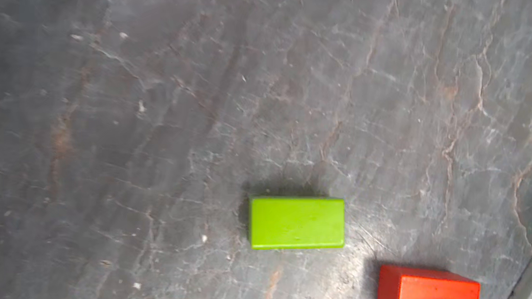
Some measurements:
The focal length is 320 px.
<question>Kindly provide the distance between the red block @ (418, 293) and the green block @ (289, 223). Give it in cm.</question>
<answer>Somewhere around 9.7 centimetres.</answer>
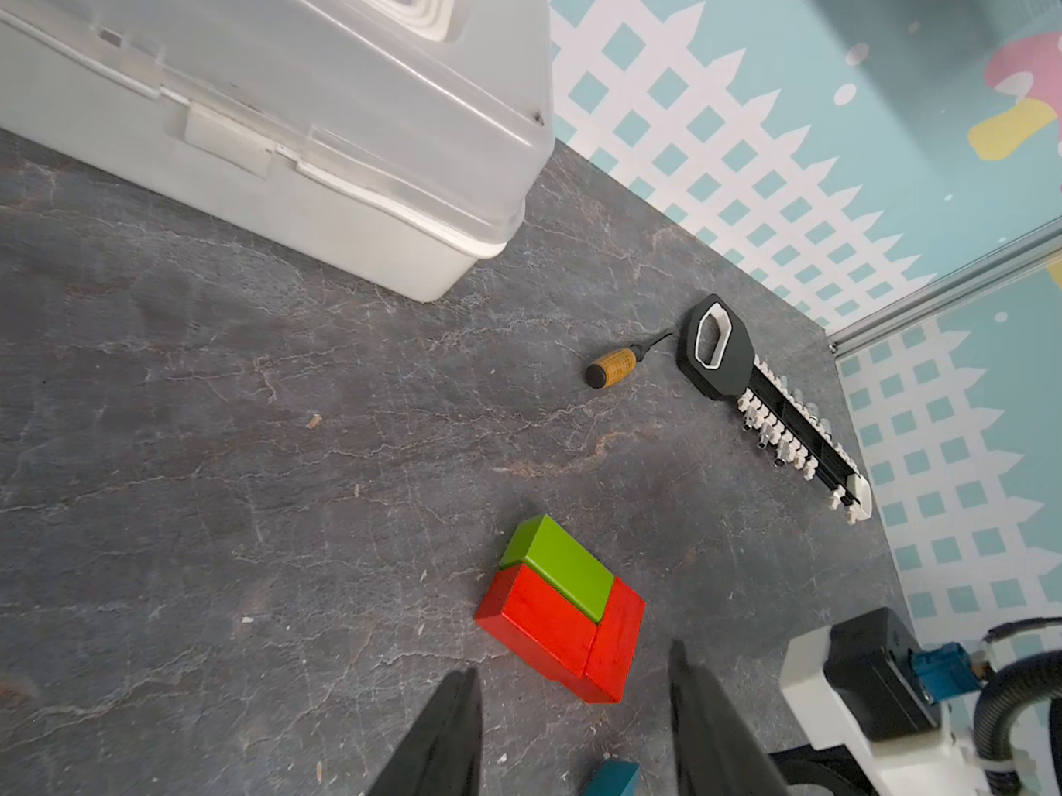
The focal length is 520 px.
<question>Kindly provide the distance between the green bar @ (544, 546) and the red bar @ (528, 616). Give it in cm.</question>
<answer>Somewhere around 3.7 centimetres.</answer>
